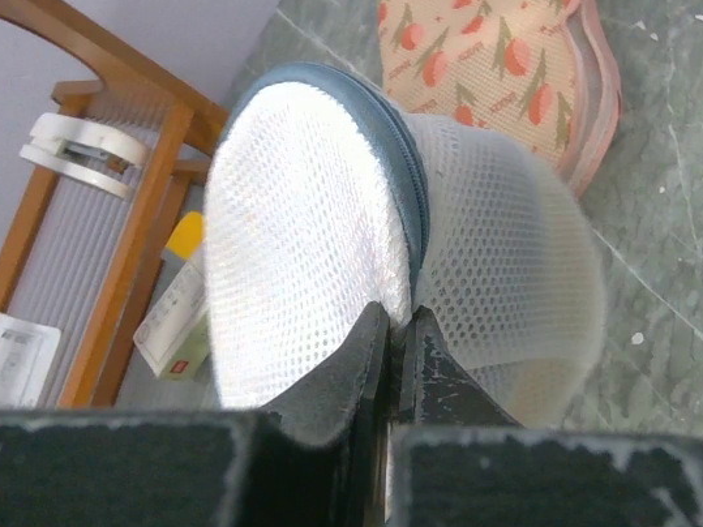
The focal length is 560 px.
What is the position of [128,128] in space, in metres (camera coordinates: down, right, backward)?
(-0.090, -0.146, -0.392)

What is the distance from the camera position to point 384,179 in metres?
0.14

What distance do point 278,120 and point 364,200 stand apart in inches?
2.04

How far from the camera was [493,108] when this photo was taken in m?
0.39

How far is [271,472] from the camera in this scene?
39mm

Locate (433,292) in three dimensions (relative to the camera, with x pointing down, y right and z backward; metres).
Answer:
(0.008, 0.022, -0.147)

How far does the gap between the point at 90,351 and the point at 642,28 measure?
422 mm

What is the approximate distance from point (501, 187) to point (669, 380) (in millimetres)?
212

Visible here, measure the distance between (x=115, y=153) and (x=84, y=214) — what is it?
6.5 cm

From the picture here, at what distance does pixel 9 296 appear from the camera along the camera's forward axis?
0.43m

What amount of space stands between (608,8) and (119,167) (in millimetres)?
360

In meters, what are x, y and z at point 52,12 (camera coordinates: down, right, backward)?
(-0.126, -0.148, -0.299)

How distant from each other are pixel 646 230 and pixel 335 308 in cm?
25.9

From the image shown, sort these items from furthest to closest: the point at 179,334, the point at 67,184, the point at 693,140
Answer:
the point at 179,334 > the point at 67,184 > the point at 693,140

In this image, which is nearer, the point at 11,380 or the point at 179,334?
the point at 11,380

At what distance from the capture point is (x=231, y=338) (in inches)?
8.77

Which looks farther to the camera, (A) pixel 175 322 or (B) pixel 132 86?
(A) pixel 175 322

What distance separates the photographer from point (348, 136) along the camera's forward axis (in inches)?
5.84

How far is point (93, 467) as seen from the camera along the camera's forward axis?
0.114 feet

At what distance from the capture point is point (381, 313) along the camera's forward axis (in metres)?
0.13

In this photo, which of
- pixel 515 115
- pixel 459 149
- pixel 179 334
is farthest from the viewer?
pixel 179 334

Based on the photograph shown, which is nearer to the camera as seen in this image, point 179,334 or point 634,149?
point 634,149

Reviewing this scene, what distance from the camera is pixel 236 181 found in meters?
0.21
